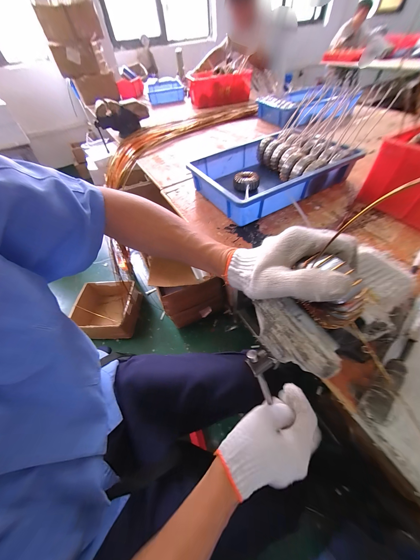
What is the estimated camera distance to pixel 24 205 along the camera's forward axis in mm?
201

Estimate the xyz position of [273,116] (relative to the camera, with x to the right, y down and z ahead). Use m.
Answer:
(0.305, -0.781, 0.915)

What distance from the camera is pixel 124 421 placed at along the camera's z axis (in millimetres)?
363

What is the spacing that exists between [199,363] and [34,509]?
0.284m

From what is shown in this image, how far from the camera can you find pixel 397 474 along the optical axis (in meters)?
0.564

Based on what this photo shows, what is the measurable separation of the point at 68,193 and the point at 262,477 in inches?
16.53

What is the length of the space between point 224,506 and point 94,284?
1.277 metres

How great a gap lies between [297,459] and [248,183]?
0.595m

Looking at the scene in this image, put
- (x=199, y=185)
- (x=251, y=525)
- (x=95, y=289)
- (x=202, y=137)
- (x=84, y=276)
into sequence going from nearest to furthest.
(x=251, y=525)
(x=199, y=185)
(x=202, y=137)
(x=95, y=289)
(x=84, y=276)

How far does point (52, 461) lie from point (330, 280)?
1.197 ft

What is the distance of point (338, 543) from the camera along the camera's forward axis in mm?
603

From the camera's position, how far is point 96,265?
1.493 meters

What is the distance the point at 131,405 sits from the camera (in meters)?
0.373

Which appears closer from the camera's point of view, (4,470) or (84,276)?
(4,470)

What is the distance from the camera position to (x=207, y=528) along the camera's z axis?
0.193m

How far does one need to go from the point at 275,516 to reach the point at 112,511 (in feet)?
0.928

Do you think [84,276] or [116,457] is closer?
[116,457]

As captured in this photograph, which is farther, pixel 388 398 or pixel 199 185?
pixel 199 185

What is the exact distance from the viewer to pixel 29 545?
195 millimetres

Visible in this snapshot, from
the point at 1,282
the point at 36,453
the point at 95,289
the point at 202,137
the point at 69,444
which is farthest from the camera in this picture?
the point at 95,289

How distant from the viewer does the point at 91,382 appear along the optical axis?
28.0cm

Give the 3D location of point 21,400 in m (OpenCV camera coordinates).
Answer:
(-0.206, 0.132, 0.209)

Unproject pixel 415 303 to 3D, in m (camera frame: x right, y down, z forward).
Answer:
(0.348, 0.040, 0.324)
